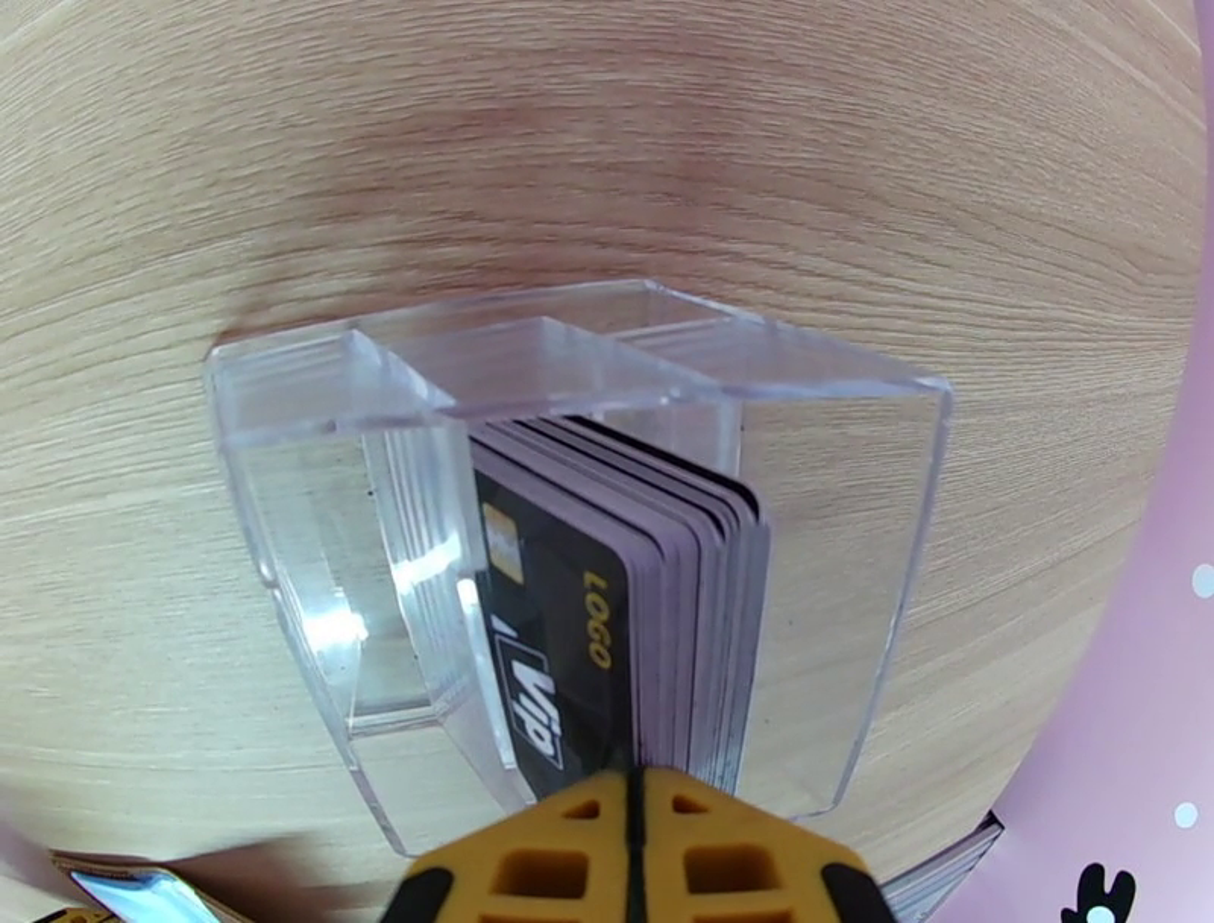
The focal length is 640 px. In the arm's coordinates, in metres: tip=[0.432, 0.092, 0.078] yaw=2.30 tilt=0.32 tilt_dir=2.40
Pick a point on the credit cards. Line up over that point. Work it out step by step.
Credit cards: pixel (578, 609)
Going straight down, the gripper lands at: (544, 565)
Error right in the picture ≈ -0.006 m, ignoring height (the point only appears right of the landing spot because of the viewpoint)
Error up in the picture ≈ 0.031 m, ignoring height (the point only appears below the landing spot because of the viewpoint)
Picture right, in the arm's axes = (cos(yaw), sin(yaw)) = (cos(2.30), sin(2.30)) = (-0.666, 0.746)
Picture up, in the arm's axes = (-sin(yaw), cos(yaw)) = (-0.746, -0.666)
Move = error right · picture right + error up · picture up = -0.006 · (-0.666, 0.746) + 0.031 · (-0.746, -0.666) = (-0.019, -0.025) m
Goal = tip + move = (0.432, 0.092) + (-0.019, -0.025) = (0.413, 0.067) m
Length of the move = √((-0.019)² + (-0.025)²) = 0.031 m
Already lined up (within 0.02 m)? 0.031 ≥ 0.02, so no
